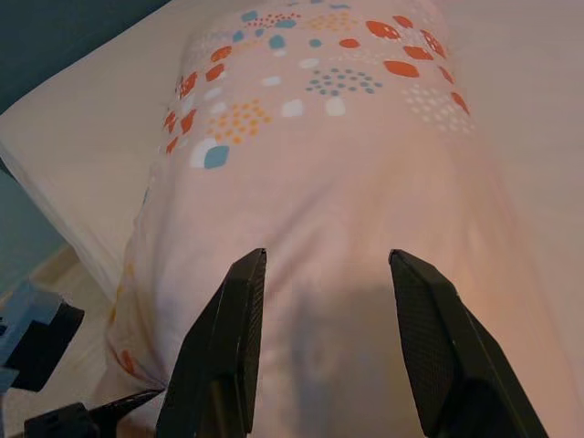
In this image, the depth of the spot at pixel x=395, y=115 is roughly 0.272 meters.
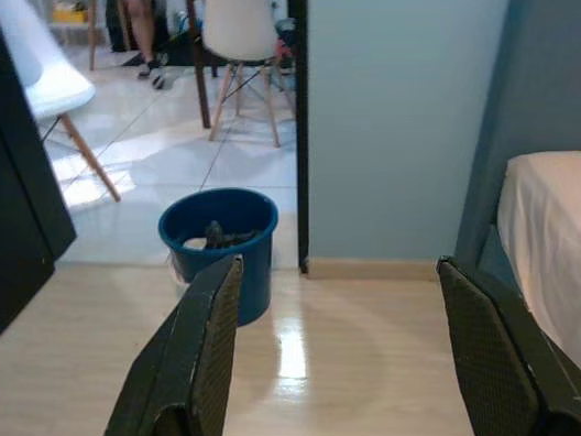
In this image, the depth of the spot at pixel x=181, y=379 is roughly 0.070 meters.
